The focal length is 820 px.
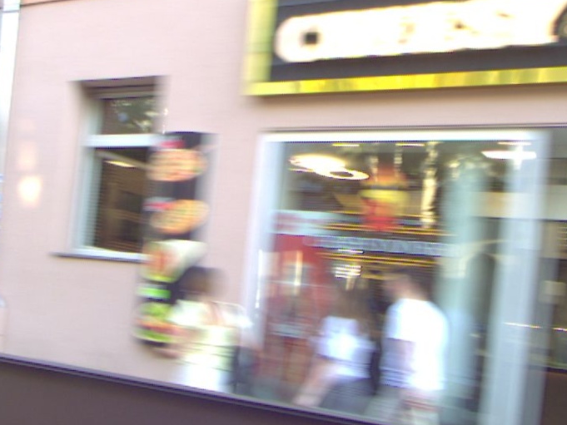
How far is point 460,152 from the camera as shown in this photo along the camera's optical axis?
681cm

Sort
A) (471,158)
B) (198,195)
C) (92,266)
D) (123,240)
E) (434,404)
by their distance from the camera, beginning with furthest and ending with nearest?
1. (123,240)
2. (92,266)
3. (198,195)
4. (471,158)
5. (434,404)

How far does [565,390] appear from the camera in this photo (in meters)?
8.34

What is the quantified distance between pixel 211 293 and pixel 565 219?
10.1ft

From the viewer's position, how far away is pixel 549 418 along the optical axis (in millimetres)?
8359

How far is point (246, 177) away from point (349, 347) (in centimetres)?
252

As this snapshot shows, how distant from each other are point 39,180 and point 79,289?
4.16ft

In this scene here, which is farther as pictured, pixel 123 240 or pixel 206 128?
pixel 123 240

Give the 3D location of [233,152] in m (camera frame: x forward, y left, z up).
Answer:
(7.66, 0.46, 0.52)

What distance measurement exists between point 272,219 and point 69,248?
2452mm

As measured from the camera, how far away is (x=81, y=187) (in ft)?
29.2

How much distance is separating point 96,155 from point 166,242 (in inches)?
69.7

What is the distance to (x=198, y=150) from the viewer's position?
7.65 metres

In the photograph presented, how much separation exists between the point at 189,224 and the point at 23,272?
2.23m

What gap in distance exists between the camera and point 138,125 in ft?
34.3

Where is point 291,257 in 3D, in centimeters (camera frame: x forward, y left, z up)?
(728, -7, -39)

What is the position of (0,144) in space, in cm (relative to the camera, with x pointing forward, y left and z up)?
(896, 309, 71)

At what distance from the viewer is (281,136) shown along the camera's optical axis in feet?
24.3

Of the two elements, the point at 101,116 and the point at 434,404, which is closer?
the point at 434,404

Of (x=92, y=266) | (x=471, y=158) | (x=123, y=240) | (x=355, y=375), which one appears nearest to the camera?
(x=355, y=375)

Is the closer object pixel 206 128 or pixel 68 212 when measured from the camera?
pixel 206 128

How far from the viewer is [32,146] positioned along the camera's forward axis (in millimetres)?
8886

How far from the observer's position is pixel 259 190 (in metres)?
7.43
